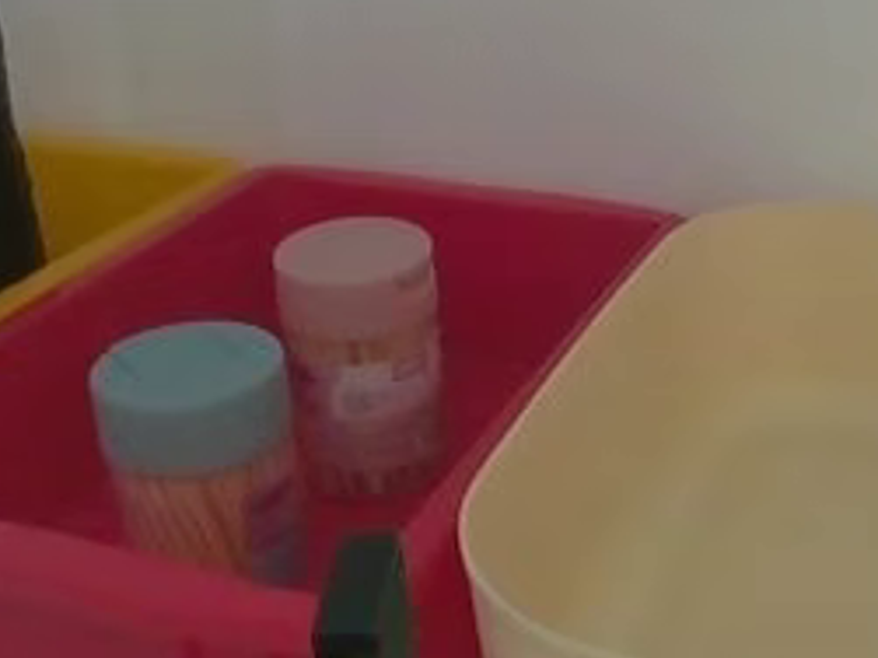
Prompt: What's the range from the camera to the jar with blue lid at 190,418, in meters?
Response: 0.344 meters.

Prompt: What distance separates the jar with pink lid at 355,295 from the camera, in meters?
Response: 0.408 meters.

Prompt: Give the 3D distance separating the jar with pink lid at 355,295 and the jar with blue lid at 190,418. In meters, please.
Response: 0.075 meters.

